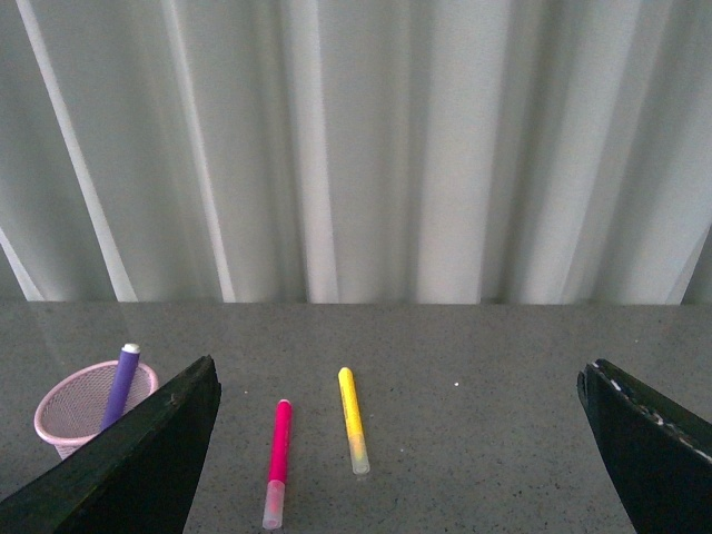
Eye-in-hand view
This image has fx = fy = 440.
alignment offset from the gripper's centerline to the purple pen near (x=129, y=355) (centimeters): left 17.9, down 15.0
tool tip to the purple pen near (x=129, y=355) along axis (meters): 0.178
